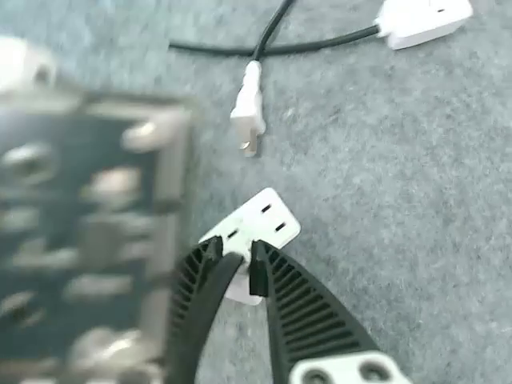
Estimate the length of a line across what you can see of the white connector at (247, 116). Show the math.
True span ≈ 4.9 cm
Edge pixels: (244, 76), (250, 156)
Span in pixels = √((250 − 244)² + (156 − 76)²) = 80 px
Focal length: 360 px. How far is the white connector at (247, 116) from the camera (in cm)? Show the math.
Depth = focal length × true span ÷ span in pixels = 360 × 4.9 ÷ 80 = 22.1 cm
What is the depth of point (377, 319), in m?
0.21
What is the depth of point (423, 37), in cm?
22.9
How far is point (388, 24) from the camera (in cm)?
22.7
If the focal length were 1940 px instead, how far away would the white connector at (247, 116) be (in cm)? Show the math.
Depth = focal length × true span ÷ span in pixels = 1940 × 4.9 ÷ 80 = 118.8 cm
